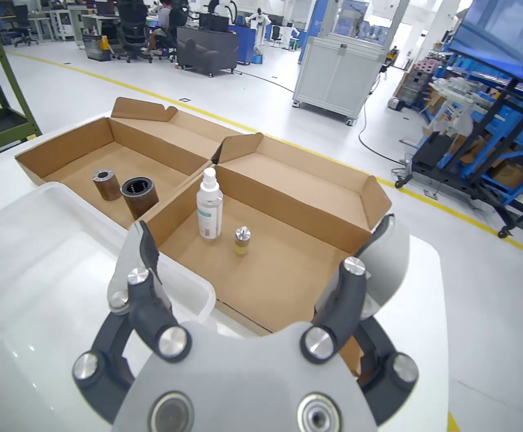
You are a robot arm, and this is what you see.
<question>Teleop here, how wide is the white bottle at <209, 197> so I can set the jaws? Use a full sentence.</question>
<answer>Edge to edge, the white bottle at <209, 197> spans 1.5 in.</answer>
